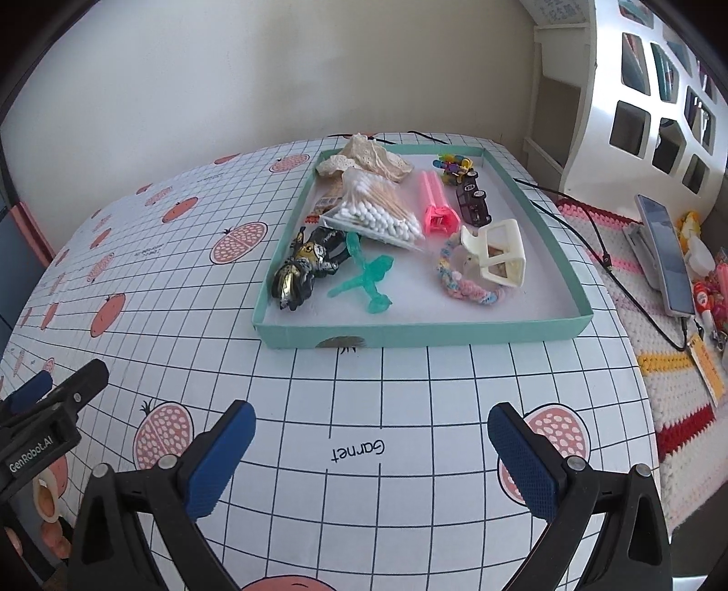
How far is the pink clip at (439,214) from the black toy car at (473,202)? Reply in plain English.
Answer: Straight-line distance, the pink clip at (439,214) to the black toy car at (473,202): 3.7 cm.
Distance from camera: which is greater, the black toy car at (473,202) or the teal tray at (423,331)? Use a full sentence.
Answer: Given the black toy car at (473,202) and the teal tray at (423,331), the farther one from the lens is the black toy car.
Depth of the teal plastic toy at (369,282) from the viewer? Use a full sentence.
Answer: In this image, the depth of the teal plastic toy at (369,282) is roughly 20.1 cm.
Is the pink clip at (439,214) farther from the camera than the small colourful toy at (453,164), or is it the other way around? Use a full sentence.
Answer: Between the small colourful toy at (453,164) and the pink clip at (439,214), the one that lies farther from the camera is the small colourful toy.
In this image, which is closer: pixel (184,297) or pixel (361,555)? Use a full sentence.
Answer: Out of pixel (184,297) and pixel (361,555), closest to the camera is pixel (361,555).
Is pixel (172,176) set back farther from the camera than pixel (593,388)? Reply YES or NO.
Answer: YES
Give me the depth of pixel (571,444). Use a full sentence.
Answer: Pixel (571,444) lies at roughly 12.9 cm from the camera.
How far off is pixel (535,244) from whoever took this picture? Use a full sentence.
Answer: The depth of pixel (535,244) is 22.2 cm.
